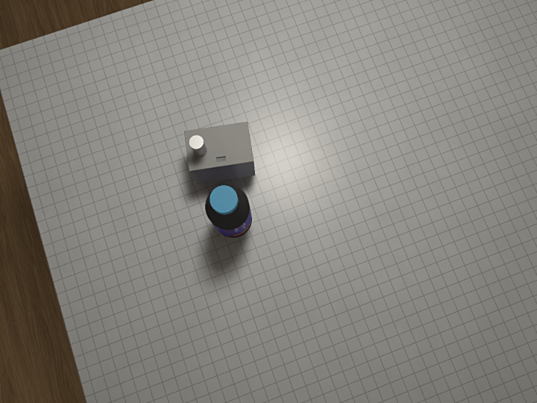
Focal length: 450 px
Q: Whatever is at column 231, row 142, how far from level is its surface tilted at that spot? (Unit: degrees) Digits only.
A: 0
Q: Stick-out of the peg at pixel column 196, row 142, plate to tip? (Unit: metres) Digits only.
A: 0.035
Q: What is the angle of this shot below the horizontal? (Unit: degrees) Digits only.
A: 79
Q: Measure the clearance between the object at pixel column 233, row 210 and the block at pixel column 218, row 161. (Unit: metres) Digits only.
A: 0.031
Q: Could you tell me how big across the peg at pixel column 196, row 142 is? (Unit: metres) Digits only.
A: 0.017
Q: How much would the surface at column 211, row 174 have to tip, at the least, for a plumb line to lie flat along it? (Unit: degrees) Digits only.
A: 0
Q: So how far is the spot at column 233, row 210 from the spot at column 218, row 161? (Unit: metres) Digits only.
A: 0.106
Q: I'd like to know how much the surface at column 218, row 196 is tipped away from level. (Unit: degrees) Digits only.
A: 0
